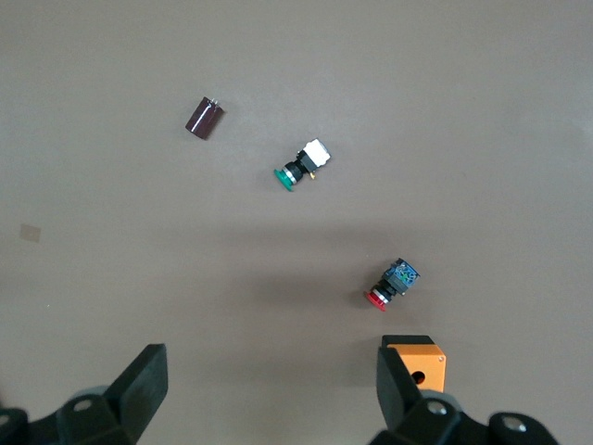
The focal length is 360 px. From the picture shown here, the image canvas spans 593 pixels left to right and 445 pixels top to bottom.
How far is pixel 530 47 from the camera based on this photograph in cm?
50.0

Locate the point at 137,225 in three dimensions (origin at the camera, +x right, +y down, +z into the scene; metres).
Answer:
(-0.242, 0.003, 0.536)

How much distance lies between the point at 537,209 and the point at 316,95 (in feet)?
1.222

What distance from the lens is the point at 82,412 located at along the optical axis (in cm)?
10.4

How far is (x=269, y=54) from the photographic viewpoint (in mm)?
500

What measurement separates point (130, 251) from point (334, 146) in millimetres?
344

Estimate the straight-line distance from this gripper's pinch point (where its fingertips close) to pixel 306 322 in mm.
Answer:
409

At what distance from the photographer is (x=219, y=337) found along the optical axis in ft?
1.853

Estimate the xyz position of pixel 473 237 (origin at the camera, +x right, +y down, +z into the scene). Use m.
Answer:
(0.265, 0.021, 0.541)

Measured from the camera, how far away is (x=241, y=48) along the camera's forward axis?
1.635ft

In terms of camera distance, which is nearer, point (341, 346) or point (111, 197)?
point (111, 197)

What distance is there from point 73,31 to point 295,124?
1.091 ft

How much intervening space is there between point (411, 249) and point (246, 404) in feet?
1.195

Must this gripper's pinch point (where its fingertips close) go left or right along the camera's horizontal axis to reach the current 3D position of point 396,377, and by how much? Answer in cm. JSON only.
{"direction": "right", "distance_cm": 4.4}

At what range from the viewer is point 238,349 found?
1.863 ft

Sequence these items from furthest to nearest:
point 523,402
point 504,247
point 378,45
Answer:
1. point 523,402
2. point 504,247
3. point 378,45

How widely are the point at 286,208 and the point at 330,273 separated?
121mm

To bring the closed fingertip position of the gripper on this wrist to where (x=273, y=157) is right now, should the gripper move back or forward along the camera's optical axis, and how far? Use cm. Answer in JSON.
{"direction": "forward", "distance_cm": 35.8}

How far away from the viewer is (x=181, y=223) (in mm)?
536

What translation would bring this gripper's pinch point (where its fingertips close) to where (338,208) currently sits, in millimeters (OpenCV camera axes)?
(70, -83, 370)

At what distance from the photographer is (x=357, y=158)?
0.523 metres

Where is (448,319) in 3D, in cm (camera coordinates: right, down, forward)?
(23.6, 15.0, 56.1)

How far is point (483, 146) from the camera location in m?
0.521

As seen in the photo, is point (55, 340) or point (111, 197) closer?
point (111, 197)

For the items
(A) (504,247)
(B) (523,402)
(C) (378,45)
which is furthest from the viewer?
(B) (523,402)

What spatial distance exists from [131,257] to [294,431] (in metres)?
0.387
